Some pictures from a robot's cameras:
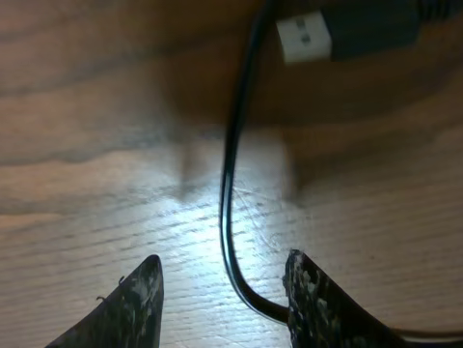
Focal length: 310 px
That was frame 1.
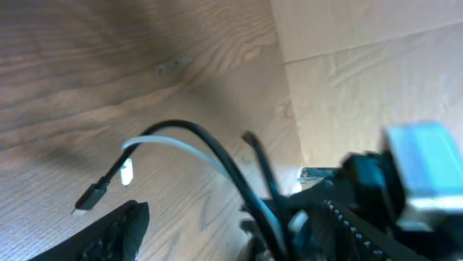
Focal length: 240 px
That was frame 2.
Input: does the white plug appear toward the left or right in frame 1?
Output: right
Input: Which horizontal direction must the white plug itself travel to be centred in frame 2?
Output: right
